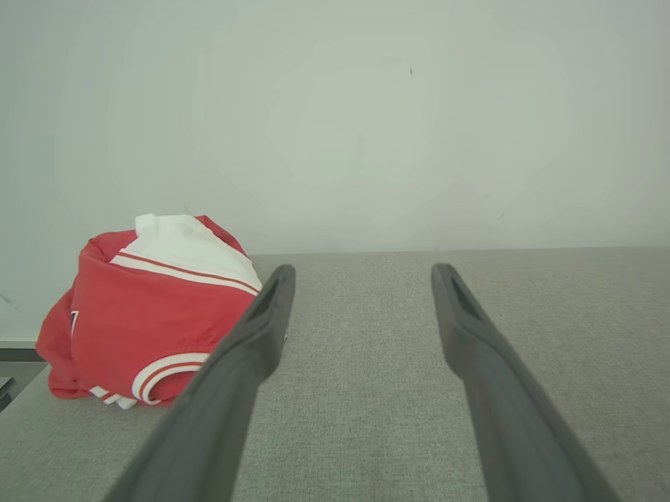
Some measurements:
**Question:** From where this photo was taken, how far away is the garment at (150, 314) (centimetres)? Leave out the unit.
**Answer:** 26.5

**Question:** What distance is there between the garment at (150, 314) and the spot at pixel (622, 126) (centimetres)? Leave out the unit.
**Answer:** 74.9

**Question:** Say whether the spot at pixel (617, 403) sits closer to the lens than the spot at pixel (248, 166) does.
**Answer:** yes

